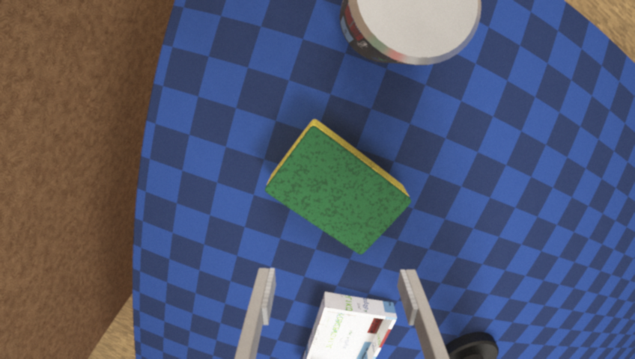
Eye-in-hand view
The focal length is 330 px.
Of the tray near column 350, row 328 and the sponge near column 337, row 188, the shallower in depth is the sponge.
Looking through the camera, the can near column 409, row 28 is about 5.9 inches away.
The camera sees point column 67, row 7 at a depth of 15.8 inches.
